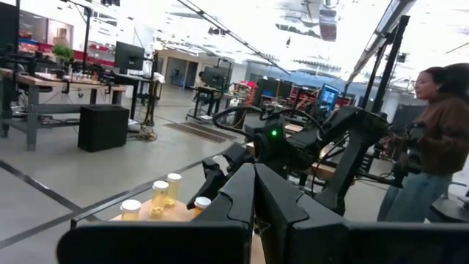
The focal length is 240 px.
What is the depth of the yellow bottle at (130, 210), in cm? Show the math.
True size ~ 2.4 cm
Edges: (121, 210), (139, 210)
Apparent size = 139 - 121 = 18 px
Distance = focal length * true size / apparent size = 240 * 2.4 / 18 = 32.0 cm
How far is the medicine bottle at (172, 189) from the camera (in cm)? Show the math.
True size ~ 6.7 cm
Edges: (172, 206), (174, 173)
Apparent size = sqrt((174 - 172)**2 + (206 - 173)**2) = 33 px
Distance = focal length * true size / apparent size = 240 * 6.7 / 33 = 48.7 cm
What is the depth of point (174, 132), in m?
4.55
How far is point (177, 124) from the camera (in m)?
5.17
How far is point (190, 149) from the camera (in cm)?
385.2
